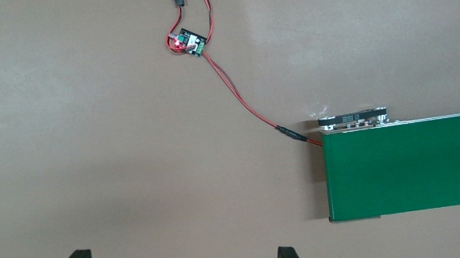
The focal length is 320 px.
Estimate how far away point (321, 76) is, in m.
0.557
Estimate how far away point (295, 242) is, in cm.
60.2
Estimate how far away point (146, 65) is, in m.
0.566
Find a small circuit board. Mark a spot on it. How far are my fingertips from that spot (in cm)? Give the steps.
Where the fingertips would meet: at (186, 255), depth ≈ 16.4 cm
Small circuit board: at (196, 42), depth ≈ 54.7 cm
Ahead = object depth − fingertip depth = 54.7 − 16.4 = 38.3 cm
Right of the fingertips ≈ -0.7 cm
Down from the fingertips ≈ -22.7 cm
Straight-line distance = √(ahead² + right² + down²) = √(38.3² + (-0.7)² + (-22.7)²) = 44.5 cm
